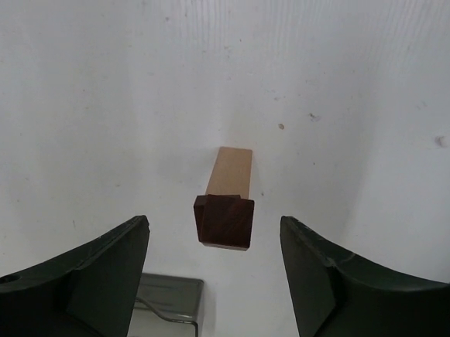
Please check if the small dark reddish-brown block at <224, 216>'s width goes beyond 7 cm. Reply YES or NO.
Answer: NO
